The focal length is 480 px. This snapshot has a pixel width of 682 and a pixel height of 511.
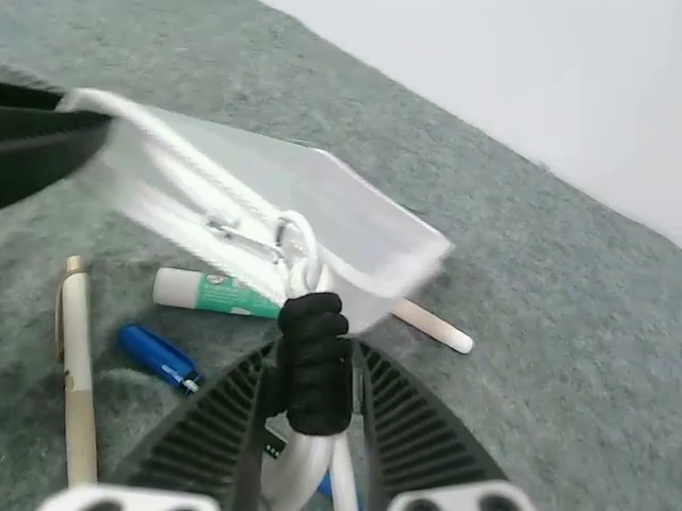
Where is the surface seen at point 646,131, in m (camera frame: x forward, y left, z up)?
(0.416, -0.254, 0.108)

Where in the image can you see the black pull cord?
[311,320]

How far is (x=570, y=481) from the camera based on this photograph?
10.38 inches

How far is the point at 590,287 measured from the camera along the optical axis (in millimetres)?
389

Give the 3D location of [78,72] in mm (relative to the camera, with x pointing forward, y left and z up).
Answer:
(375, 213, 143)

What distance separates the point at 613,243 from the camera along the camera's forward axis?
1.430 feet

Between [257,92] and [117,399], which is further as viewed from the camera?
[257,92]

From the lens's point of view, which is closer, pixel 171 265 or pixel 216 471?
pixel 216 471

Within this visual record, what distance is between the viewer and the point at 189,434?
3.49 inches

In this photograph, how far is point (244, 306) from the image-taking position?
26.4 cm

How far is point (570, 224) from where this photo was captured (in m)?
0.436

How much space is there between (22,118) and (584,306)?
37.0 centimetres

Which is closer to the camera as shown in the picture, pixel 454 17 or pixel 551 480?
pixel 551 480

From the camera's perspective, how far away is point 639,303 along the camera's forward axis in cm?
39.4

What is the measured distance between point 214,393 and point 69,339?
0.168 m

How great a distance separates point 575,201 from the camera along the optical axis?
46.1cm

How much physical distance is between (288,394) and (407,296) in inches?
7.88
